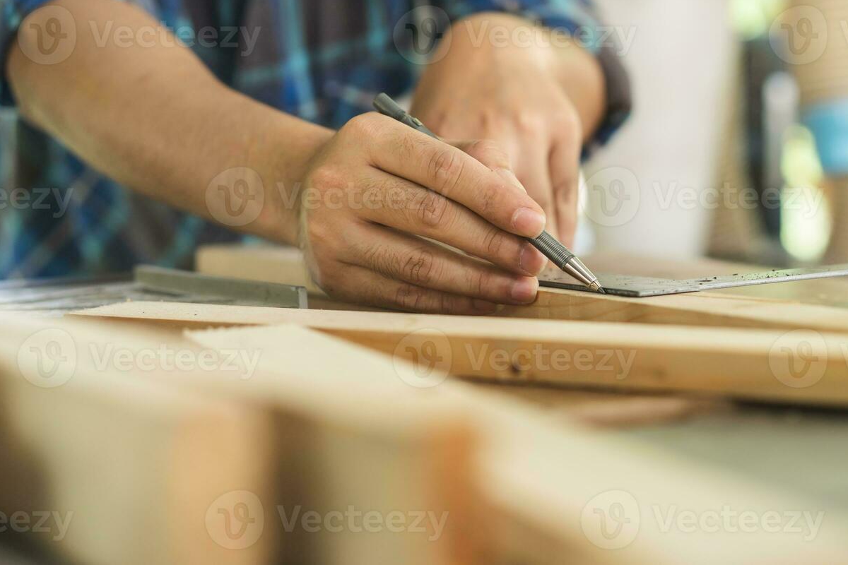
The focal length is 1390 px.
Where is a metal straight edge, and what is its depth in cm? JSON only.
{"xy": [221, 286], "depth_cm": 66.6}
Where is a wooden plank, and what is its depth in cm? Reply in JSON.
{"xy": [612, 352], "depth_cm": 51.3}
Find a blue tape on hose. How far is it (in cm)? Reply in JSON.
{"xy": [846, 131], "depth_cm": 125.6}
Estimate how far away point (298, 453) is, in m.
0.409
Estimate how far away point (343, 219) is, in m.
0.647
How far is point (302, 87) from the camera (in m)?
1.027
